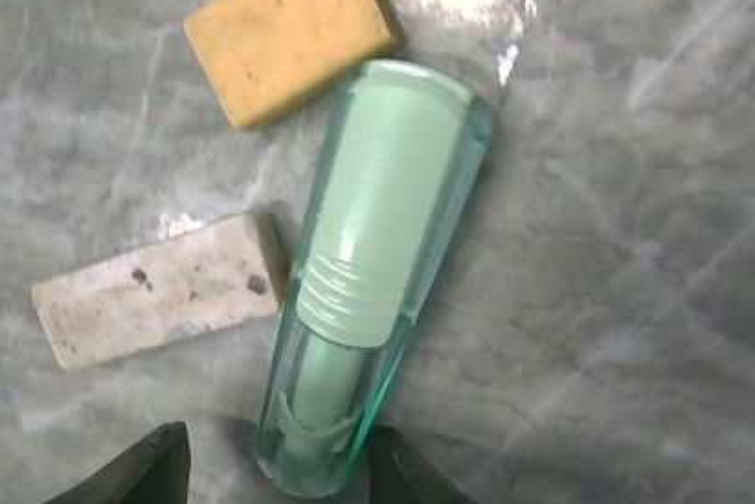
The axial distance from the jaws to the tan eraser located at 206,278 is 2 cm.
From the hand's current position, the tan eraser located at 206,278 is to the left.
